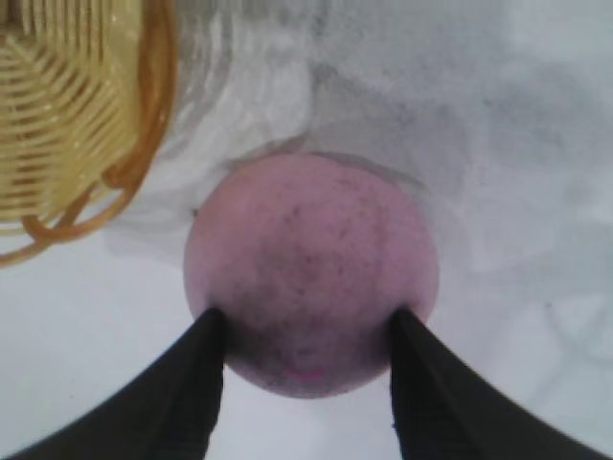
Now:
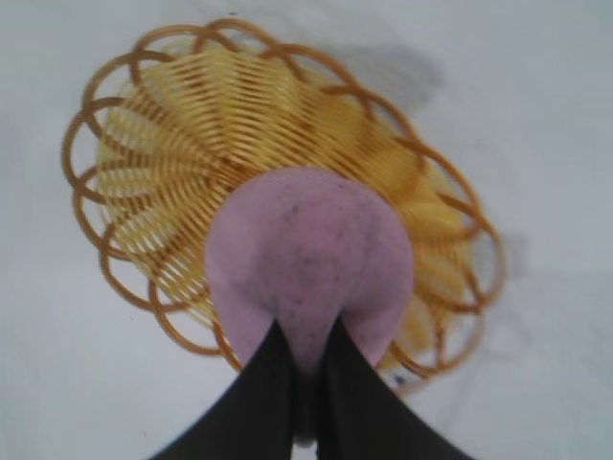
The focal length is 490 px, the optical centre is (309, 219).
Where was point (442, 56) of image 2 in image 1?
out of view
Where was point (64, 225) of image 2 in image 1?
out of view
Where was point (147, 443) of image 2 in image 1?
out of view
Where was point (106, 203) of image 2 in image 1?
out of view
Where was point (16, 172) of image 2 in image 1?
out of view
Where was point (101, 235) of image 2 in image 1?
out of view
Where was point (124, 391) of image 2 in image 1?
out of view
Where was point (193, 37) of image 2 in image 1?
out of view
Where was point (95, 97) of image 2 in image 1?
out of view
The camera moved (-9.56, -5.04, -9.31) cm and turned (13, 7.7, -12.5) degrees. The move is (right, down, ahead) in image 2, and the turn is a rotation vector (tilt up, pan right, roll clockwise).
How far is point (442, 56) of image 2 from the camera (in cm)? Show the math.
Same point in image 1: out of view, so can't triangulate
Depth ≈ 20.5 cm
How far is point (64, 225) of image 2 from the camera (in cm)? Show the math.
Same point in image 1: out of view, so can't triangulate
Depth ≈ 22.7 cm
